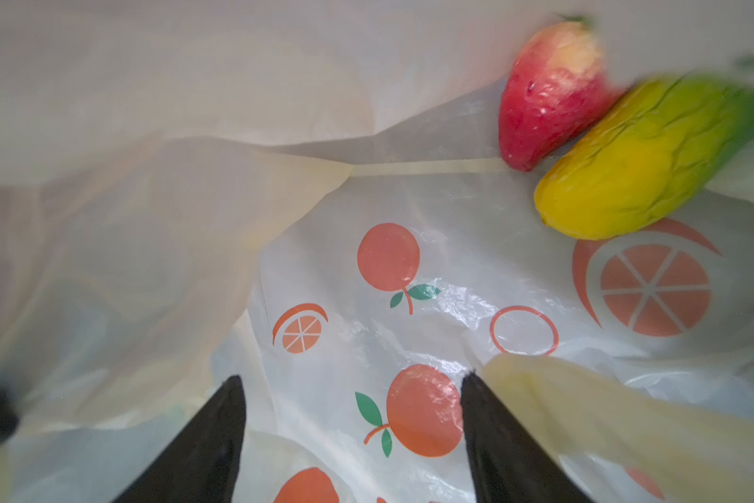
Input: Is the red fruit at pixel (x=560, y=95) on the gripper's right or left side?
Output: Going by the photo, right.
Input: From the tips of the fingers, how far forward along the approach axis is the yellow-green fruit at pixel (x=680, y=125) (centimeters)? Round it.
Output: 7 cm more.
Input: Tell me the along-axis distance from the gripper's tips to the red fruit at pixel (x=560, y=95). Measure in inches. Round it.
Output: Around 4 in forward.
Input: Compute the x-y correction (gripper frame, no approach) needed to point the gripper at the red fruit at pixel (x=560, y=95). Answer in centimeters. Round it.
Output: You'd move 10 cm right and 7 cm up.
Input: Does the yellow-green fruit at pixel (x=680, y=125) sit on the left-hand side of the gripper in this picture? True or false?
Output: False
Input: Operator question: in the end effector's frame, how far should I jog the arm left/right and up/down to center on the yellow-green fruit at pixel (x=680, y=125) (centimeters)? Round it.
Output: Move 14 cm right and 6 cm up.
